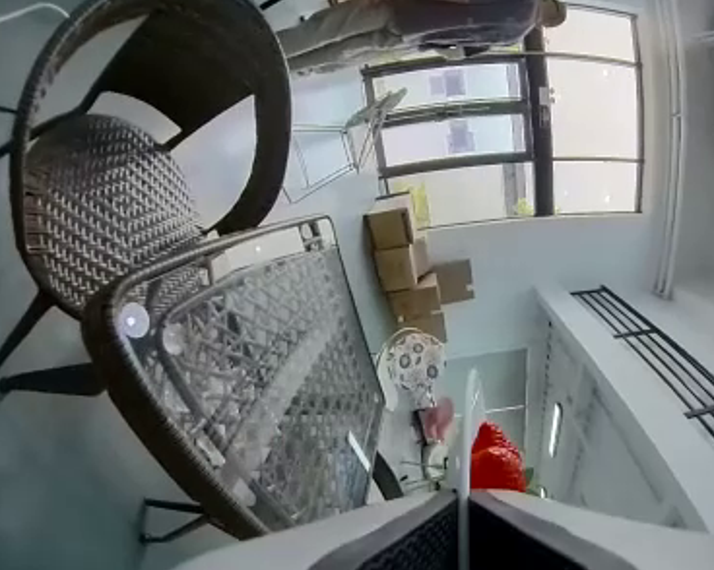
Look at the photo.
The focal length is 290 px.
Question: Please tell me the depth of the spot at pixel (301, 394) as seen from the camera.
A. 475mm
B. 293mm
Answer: A.

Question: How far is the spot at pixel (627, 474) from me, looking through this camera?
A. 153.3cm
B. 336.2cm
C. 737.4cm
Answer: A.

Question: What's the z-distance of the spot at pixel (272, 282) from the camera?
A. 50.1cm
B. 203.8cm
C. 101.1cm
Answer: A.

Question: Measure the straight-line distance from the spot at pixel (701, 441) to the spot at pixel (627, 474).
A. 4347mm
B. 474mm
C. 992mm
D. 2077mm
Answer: C.

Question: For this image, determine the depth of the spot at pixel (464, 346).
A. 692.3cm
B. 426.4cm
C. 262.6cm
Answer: B.

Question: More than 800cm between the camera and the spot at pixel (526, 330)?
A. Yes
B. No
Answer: B.

